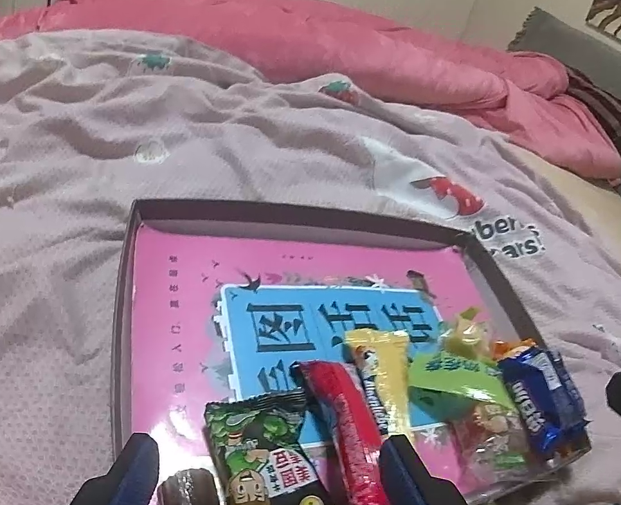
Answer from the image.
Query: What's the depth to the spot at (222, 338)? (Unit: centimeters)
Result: Its depth is about 22.5 centimeters.
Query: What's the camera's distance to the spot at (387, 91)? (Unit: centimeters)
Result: Around 72.1 centimeters.
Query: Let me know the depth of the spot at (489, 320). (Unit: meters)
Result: Estimated at 0.314 meters.
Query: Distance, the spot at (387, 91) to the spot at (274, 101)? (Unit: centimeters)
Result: Roughly 32.5 centimeters.
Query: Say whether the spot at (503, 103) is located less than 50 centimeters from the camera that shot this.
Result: no
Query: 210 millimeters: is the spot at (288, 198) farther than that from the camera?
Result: yes
